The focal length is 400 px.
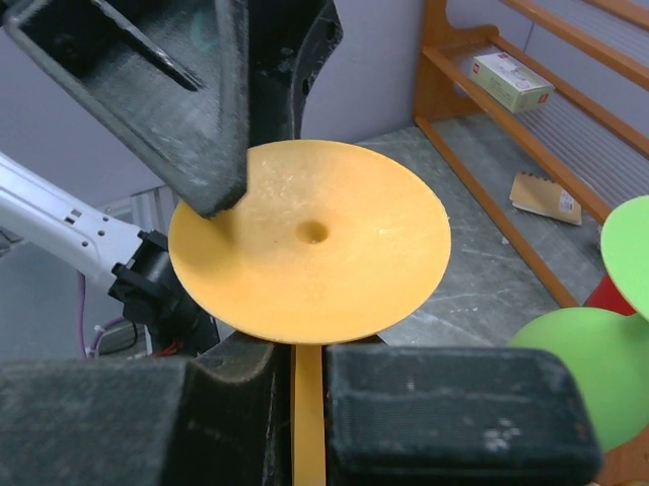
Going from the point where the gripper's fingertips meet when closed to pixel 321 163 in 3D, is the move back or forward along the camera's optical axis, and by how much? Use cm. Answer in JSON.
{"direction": "back", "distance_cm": 2.4}

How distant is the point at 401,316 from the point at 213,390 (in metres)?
0.060

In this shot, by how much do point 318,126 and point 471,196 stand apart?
11.85 inches

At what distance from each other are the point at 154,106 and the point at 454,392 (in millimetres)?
107

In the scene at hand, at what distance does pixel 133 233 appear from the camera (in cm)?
41.3

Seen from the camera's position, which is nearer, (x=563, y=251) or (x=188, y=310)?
(x=188, y=310)

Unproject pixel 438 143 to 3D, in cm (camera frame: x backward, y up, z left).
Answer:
(-74.0, 18.0, -19.8)

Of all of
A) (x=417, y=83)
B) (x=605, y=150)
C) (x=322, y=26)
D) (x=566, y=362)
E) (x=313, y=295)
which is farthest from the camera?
(x=417, y=83)

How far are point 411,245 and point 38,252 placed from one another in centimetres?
71.9

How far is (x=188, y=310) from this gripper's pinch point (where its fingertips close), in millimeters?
375

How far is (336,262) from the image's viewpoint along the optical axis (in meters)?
0.103

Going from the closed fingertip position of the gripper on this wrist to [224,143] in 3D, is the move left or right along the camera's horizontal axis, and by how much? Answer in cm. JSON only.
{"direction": "left", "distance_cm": 2.4}

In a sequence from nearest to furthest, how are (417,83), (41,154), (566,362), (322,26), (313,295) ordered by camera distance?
(313,295)
(322,26)
(566,362)
(41,154)
(417,83)

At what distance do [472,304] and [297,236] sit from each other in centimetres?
47.0

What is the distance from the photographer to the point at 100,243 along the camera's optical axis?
0.394 metres

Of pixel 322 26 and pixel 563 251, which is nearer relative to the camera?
pixel 322 26

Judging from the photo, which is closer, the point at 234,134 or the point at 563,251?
the point at 234,134

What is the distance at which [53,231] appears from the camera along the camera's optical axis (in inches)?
14.99

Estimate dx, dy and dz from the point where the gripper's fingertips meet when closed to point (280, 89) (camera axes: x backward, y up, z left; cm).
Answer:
(-2.0, 8.1, 1.9)

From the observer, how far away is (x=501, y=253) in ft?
1.906

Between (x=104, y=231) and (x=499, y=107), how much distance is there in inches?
20.28

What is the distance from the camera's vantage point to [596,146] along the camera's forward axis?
51.7 cm

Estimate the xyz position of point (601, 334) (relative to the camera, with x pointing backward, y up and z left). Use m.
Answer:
(-0.198, -0.048, -0.136)

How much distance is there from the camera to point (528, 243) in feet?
1.907

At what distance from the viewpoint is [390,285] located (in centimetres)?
9.6

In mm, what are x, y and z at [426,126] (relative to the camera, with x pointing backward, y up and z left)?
(-772, 222, -183)

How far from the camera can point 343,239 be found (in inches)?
4.28
